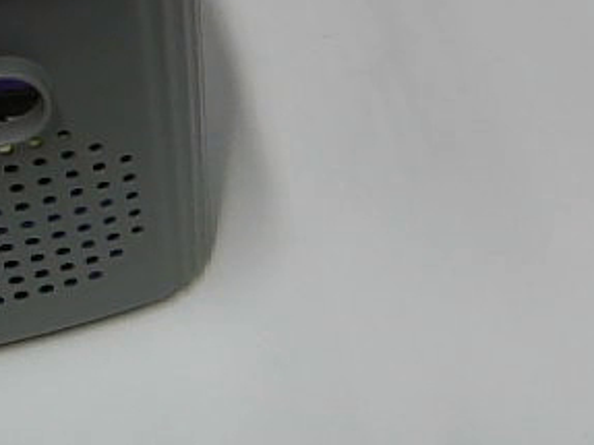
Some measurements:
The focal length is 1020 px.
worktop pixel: x=528, y=216
